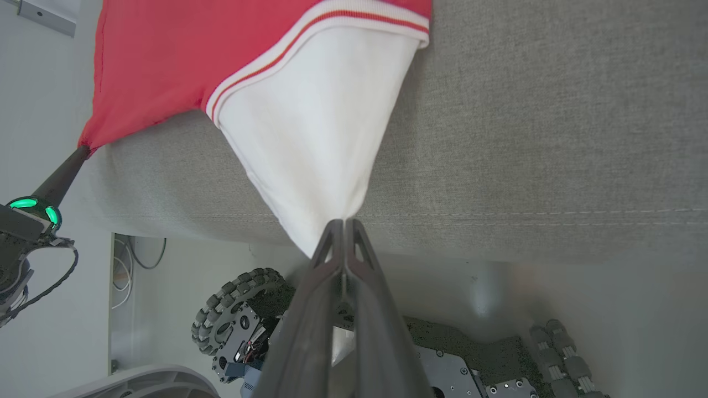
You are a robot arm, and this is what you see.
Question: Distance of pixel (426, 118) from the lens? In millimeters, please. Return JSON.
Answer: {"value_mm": 152}

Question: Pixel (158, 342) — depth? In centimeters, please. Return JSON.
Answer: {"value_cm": 89.8}

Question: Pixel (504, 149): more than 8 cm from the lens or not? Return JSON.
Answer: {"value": true}

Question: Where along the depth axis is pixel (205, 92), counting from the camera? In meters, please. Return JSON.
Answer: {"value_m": 0.205}

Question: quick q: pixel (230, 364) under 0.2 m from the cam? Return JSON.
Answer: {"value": false}

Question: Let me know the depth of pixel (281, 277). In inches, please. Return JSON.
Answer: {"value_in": 22.3}

